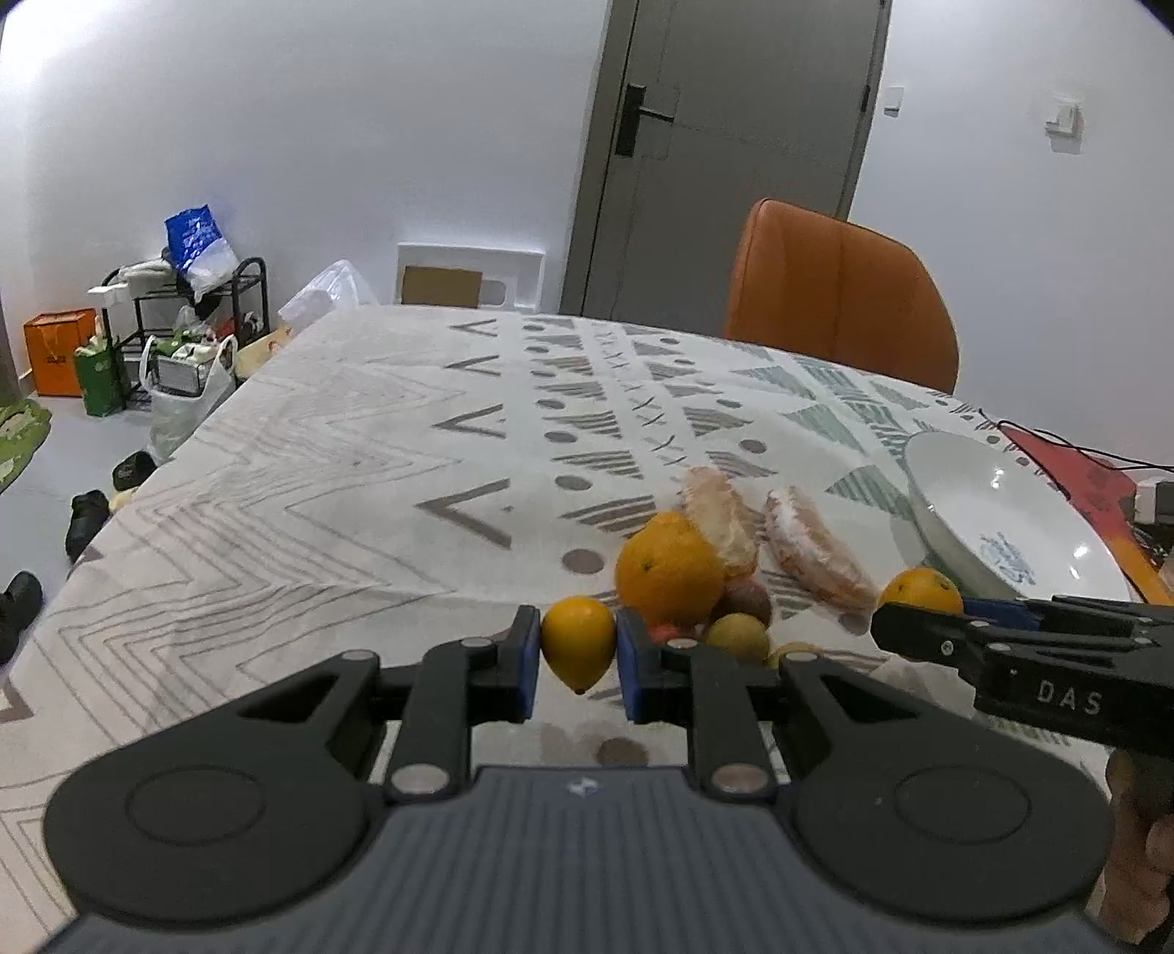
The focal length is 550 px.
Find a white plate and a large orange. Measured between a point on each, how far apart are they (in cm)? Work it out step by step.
White plate: at (1000, 528), depth: about 31.2 cm
Large orange: at (670, 574), depth: about 19.3 cm
Offset in the image plane: about 27.5 cm
Depth offset = 31.2 - 19.3 = 11.9 cm
Distance = sqrt(offset in the image plane^2 + depth offset^2) = sqrt(27.5^2 + 11.9^2) = 30.0 cm
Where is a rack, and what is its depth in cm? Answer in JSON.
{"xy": [250, 273], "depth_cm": 143.2}
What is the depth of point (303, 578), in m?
0.195
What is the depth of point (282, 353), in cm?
36.2
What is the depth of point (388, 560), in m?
0.211
